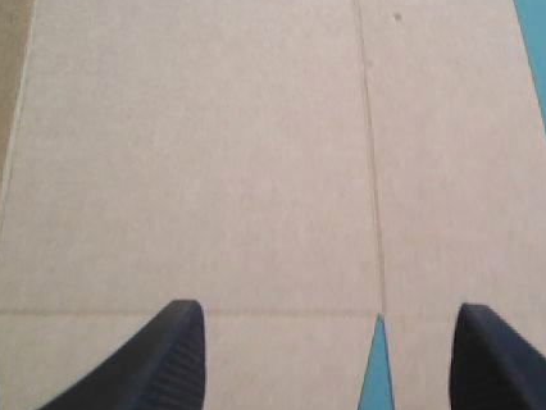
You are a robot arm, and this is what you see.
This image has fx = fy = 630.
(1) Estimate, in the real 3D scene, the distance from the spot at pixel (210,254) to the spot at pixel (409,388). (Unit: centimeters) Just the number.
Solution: 11.4
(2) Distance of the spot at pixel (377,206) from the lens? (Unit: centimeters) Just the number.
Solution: 33.4
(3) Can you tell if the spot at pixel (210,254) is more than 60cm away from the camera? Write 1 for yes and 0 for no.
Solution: 0
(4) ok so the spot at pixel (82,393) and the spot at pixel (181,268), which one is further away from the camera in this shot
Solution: spot at pixel (181,268)
